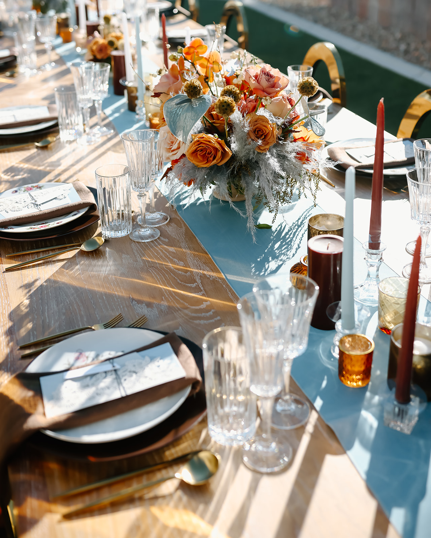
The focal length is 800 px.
Query: I need to know if the dark charger plate near 139,440 is closer than 60 inches to the camera. (Y/N)
Result: Y
Query: Tell me how far into the scene the spot at 101,294 sits, measured from the camera. Answer in inches. Number only.
Result: 56.1
Query: Please report the distance between the lens and the clear stemmed goblet near 265,375. Answer in inches. Number only.
Result: 39.9
Query: Depth reading at the maroon taper candle near 408,334? Answer in inches. Number only.
Result: 41.9
Query: The gold spoon near 185,474 is how far from the camera? Answer in inches. Number only.
Result: 40.5
Query: Quick check: how far is the clear stemmed goblet near 265,375 from the white lit candle near 347,255? Answer in inches. Number only.
Result: 9.7
Query: Let me check the distance from the white dinner plate near 124,419 to the gold spoon near 185,474. Answer in inches. Number only.
Result: 4.6
Query: Find the distance between the white lit candle near 347,255 and the camera. Answer in inches. Number only.
Result: 45.5
